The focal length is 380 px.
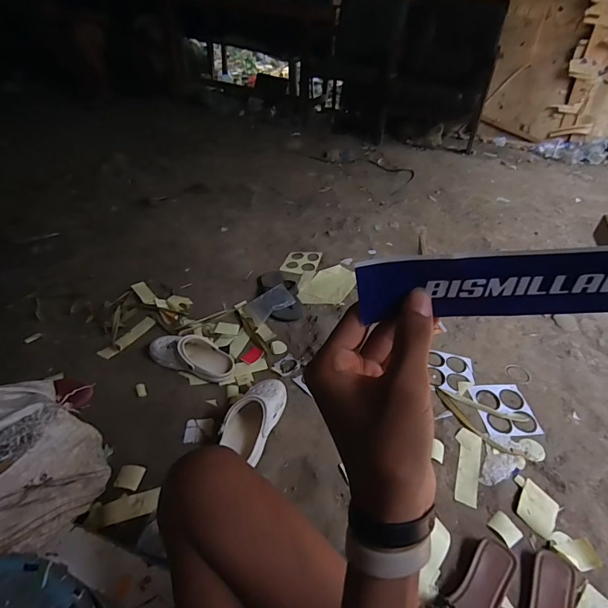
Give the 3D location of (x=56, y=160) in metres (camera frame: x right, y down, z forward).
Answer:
(-1.262, -0.736, 1.990)

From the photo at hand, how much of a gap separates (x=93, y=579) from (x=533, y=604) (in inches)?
26.07

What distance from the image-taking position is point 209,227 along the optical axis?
62.64 inches

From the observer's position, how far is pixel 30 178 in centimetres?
179.3

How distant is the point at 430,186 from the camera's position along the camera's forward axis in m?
1.910

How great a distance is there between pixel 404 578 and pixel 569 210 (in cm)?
200.2

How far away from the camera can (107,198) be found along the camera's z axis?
1.719m

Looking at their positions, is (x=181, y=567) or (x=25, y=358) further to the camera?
(x=25, y=358)

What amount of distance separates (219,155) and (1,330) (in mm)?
1485

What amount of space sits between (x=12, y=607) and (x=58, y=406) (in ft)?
1.046

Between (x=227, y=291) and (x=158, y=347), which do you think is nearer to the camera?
(x=158, y=347)

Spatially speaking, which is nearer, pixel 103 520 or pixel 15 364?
pixel 103 520

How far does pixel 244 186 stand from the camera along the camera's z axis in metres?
1.936

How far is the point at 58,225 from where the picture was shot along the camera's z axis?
149.7 centimetres

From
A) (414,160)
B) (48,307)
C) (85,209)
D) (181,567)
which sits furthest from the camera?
(414,160)

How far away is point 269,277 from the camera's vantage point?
130.0 cm

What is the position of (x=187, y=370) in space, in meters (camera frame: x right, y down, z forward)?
(-0.299, 0.170, 1.003)

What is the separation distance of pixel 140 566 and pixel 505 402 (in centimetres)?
81.6

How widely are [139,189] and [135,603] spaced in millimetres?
1689

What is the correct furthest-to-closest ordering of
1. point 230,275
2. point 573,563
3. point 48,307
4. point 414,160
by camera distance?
point 414,160 > point 230,275 > point 48,307 > point 573,563

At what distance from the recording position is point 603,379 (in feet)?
3.158

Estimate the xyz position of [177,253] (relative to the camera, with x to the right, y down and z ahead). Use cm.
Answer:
(-46.3, -18.7, 142.6)

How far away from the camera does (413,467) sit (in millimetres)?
201
